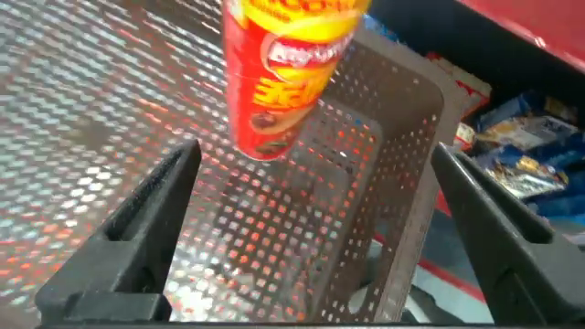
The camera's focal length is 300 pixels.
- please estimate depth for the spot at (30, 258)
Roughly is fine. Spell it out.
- two hundred thirty-seven millimetres
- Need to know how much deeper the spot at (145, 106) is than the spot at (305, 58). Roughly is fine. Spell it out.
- one hundred forty-eight millimetres
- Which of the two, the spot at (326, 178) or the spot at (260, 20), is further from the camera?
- the spot at (326, 178)
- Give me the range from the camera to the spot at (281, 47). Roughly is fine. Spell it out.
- one hundred thirty-four millimetres
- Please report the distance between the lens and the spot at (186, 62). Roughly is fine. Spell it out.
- three hundred seven millimetres
